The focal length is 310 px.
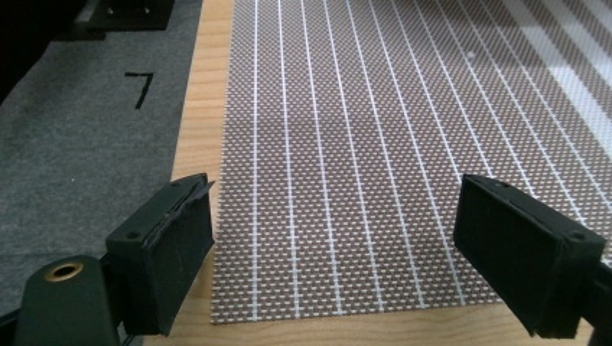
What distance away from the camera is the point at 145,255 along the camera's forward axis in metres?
0.061

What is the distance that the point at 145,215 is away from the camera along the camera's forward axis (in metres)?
0.070

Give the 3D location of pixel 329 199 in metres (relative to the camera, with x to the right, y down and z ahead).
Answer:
(0.009, 0.010, 0.114)

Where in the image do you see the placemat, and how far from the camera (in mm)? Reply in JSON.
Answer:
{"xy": [335, 253], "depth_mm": 104}

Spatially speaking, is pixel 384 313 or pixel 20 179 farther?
pixel 20 179

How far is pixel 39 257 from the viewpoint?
75.9 centimetres

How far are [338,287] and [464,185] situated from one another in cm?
4.8

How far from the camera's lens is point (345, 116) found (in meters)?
0.134

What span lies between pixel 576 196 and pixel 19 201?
3.697 ft

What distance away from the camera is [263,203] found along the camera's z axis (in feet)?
0.372

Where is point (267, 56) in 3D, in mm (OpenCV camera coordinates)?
(-19, -57, 152)

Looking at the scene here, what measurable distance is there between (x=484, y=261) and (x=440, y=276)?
24mm

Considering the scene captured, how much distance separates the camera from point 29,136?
36.83 inches

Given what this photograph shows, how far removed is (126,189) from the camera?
849 millimetres

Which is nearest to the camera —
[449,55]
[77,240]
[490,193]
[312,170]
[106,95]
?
[490,193]

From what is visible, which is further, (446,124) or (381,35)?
(381,35)

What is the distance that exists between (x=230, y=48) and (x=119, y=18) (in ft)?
4.512

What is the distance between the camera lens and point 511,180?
11.8 cm
